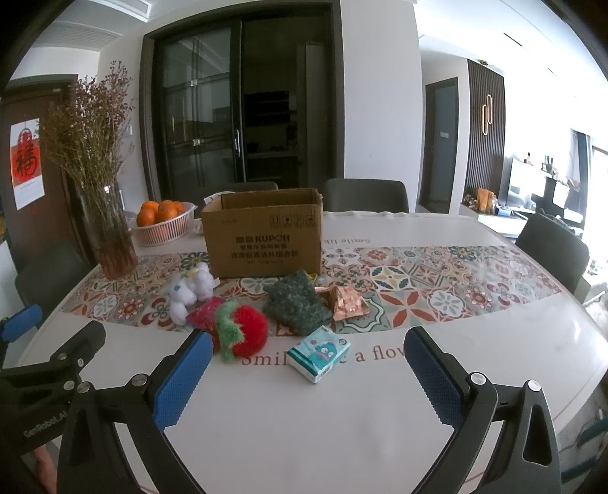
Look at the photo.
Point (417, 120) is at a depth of 1.361 m.
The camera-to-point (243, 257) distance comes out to 0.458 m.
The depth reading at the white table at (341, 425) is 0.220 m.
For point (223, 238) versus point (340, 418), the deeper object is point (223, 238).
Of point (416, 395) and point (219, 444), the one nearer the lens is point (219, 444).
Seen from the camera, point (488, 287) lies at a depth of 0.425 m.
